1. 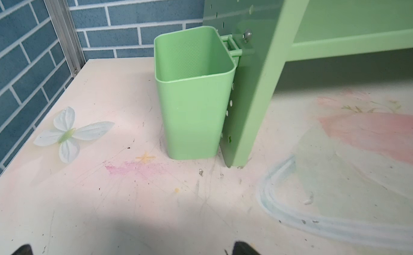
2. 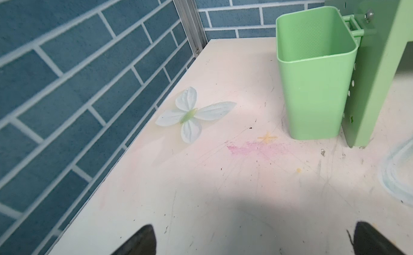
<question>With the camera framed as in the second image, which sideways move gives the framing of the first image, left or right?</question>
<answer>right</answer>
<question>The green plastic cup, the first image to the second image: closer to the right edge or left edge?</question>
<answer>right edge</answer>
